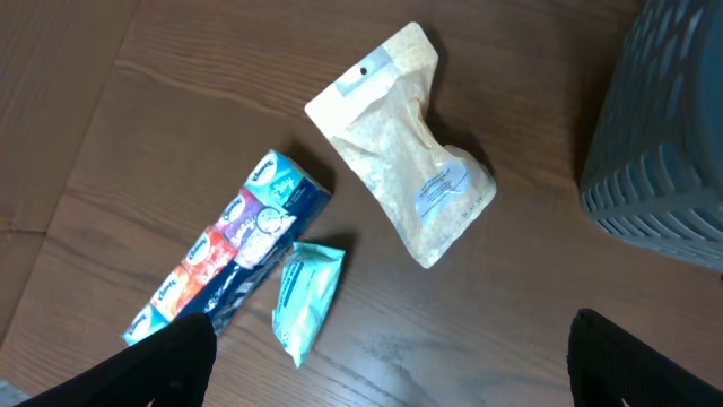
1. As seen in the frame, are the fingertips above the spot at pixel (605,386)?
yes
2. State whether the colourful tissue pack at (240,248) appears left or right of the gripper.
left
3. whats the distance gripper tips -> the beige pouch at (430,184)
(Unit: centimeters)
27.7
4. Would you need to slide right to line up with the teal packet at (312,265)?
no
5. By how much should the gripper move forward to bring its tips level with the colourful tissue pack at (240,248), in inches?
9.8
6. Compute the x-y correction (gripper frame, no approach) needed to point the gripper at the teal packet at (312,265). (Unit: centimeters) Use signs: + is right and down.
-5.2, 14.7
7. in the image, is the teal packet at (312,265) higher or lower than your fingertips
higher
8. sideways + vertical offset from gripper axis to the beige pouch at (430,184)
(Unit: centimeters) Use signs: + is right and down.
6.5, 6.9
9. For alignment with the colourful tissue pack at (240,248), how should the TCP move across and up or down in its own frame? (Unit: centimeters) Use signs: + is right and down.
-12.8, 13.5
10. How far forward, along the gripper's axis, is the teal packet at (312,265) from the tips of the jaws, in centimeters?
23.5
